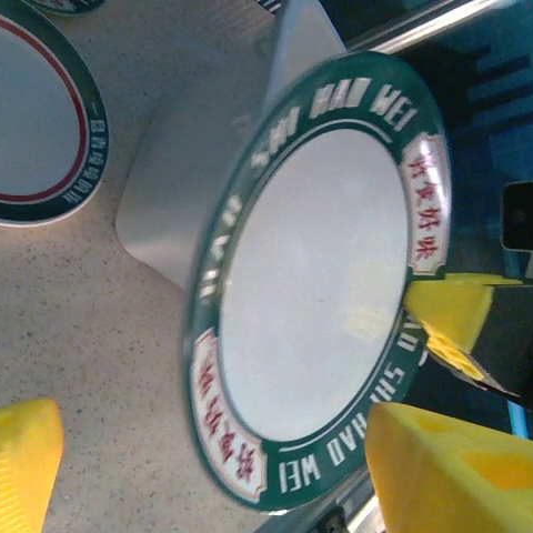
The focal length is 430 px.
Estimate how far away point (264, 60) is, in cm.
30.3
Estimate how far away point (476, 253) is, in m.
0.69
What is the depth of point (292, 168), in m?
0.15
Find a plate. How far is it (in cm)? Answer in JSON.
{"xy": [331, 217], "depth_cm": 17.7}
